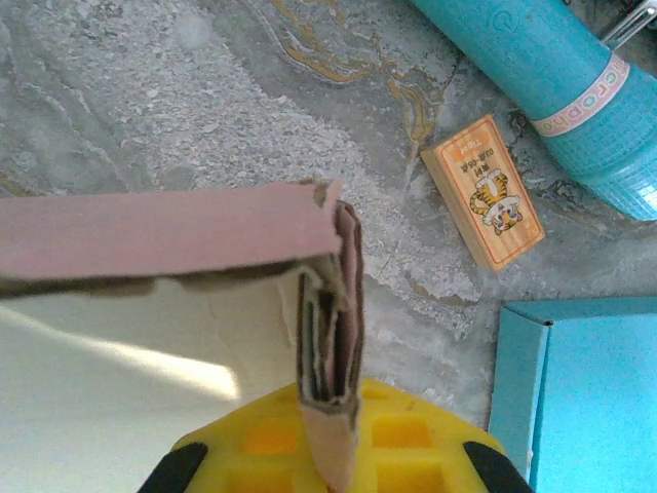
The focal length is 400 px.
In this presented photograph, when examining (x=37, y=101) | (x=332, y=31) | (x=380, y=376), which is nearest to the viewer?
(x=37, y=101)

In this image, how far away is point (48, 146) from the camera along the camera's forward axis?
5.44 inches

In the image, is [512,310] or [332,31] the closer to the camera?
[332,31]

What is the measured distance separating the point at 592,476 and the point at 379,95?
7.42 inches

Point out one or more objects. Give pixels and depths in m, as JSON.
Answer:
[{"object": "small orange carton", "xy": [482, 192], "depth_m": 0.165}, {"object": "teal cylinder", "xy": [554, 72], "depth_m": 0.146}, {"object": "flat teal tray", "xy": [575, 390], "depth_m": 0.167}]

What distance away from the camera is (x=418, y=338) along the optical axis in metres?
0.182

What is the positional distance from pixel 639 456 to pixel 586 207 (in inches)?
4.55

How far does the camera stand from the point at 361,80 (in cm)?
16.2

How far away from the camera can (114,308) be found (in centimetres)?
14.6

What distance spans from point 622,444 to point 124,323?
0.216 meters

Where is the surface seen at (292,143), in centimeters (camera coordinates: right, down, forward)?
(-1.5, -4.1, 15.8)

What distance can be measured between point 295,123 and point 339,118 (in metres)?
0.018

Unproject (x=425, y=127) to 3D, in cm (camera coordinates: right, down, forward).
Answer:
(4.1, -5.1, 17.1)

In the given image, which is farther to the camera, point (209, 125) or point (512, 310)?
point (512, 310)

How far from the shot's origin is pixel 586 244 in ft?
0.653

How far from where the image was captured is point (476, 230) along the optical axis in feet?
0.548

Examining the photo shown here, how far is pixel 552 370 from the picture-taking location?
6.41 inches

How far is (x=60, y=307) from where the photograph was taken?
142 mm
